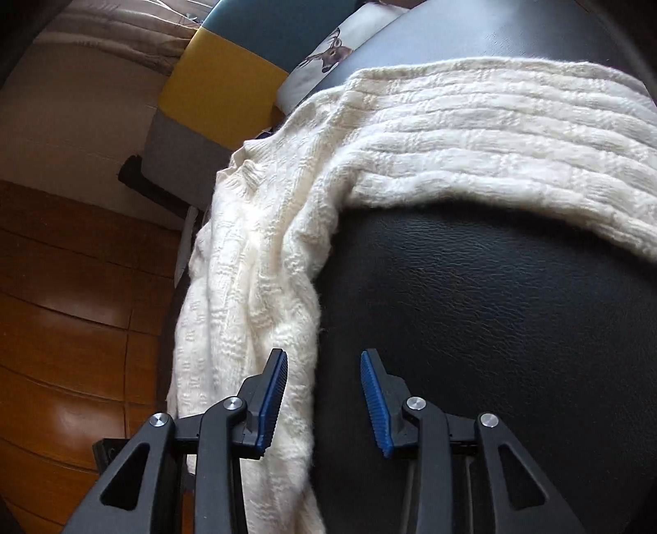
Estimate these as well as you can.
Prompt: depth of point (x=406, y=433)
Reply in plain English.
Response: The depth of point (x=406, y=433) is 0.06 m.

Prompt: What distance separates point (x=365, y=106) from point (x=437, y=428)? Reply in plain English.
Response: The distance from point (x=365, y=106) to point (x=437, y=428) is 0.22 m.

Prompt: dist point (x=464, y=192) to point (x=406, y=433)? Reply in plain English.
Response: distance from point (x=464, y=192) to point (x=406, y=433) is roughly 0.11 m

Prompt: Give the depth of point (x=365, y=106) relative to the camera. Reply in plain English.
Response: The range from the camera to point (x=365, y=106) is 0.17 m.

